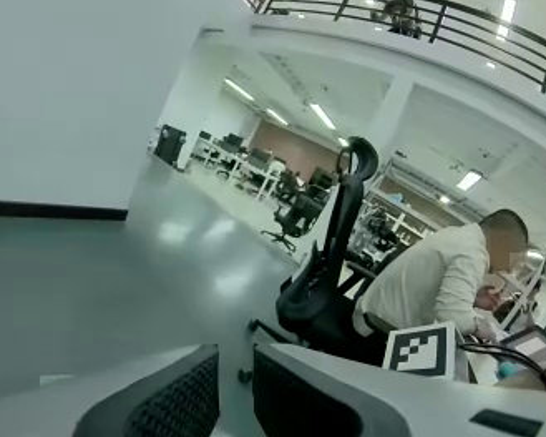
Q1. Check whether pixel (317, 215) lies at a greater depth than pixel (126, 286). Return a boolean.
A1. true

Q2. Of pixel (213, 243) and pixel (437, 166), which one is farther from the camera?
A2. pixel (437, 166)

Q3. How long would a straight line from pixel (317, 215) to pixel (437, 166) be in m? Leave out the unit.
A3. 2.19

Q4. Next: pixel (253, 17) or pixel (150, 211), which is closer to the camera?
A4. pixel (150, 211)

